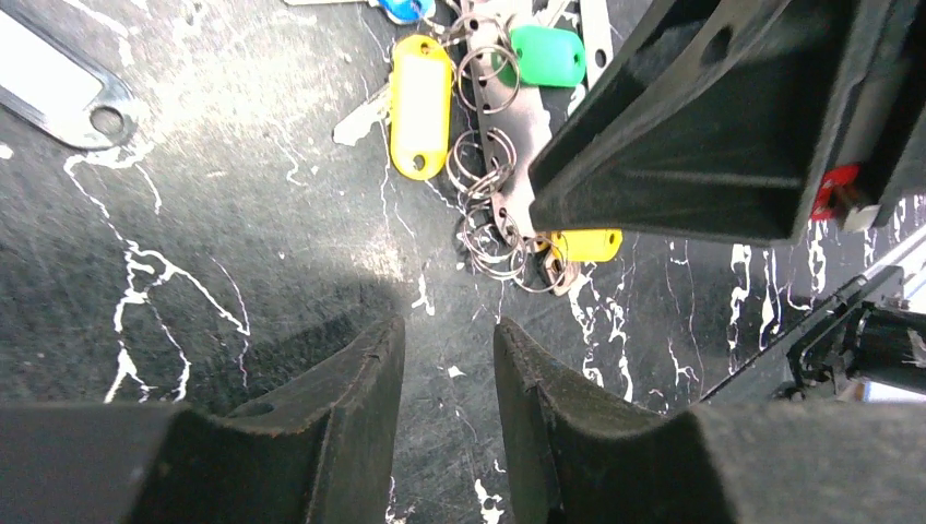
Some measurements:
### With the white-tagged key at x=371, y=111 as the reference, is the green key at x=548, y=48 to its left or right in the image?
Right.

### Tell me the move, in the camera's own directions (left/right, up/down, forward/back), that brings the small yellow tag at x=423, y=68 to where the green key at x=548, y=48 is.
49 mm to the right, 18 mm up and 24 mm forward.

